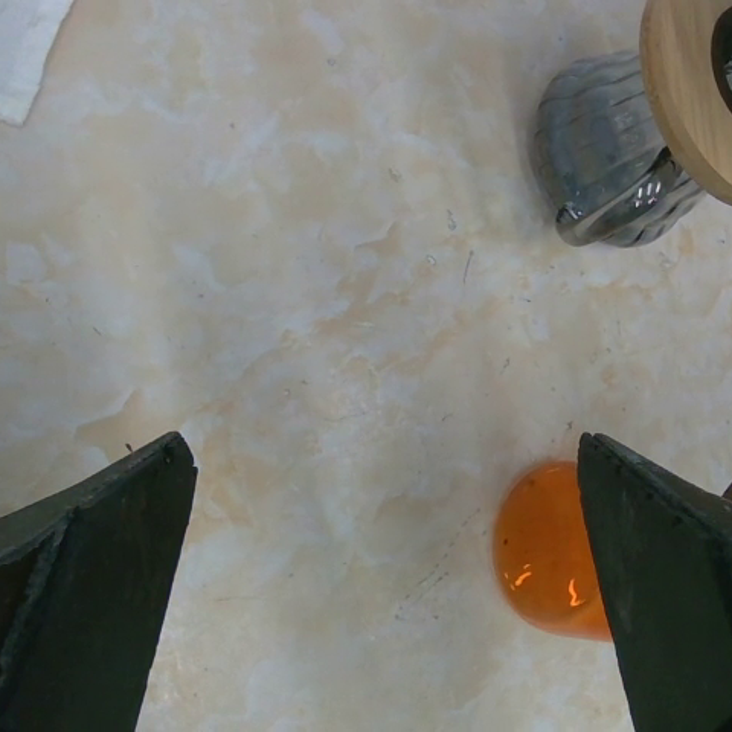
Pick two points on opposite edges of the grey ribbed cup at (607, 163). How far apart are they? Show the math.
Actual size ≈ 10.3 cm
Opposite edges: (563, 72), (646, 242)
Size in pixels = sqrt((646 - 563)^2 + (242 - 72)^2) = 189 px
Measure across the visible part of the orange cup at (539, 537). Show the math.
Actual size ≈ 8.3 cm
Opposite edges: (526, 471), (559, 635)
Size in pixels = sqrt((559 - 526)^2 + (635 - 471)^2) = 167 px
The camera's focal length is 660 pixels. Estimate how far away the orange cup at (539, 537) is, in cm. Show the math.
Depth = focal length * actual size / size in pixels = 660 * 8.3 / 167 = 32.8 cm
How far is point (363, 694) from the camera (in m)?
0.30
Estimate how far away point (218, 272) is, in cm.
29.3
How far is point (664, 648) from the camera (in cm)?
10.4
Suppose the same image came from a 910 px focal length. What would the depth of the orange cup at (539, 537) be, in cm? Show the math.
Depth = focal length * actual size / size in pixels = 910 * 8.3 / 167 = 45.2 cm
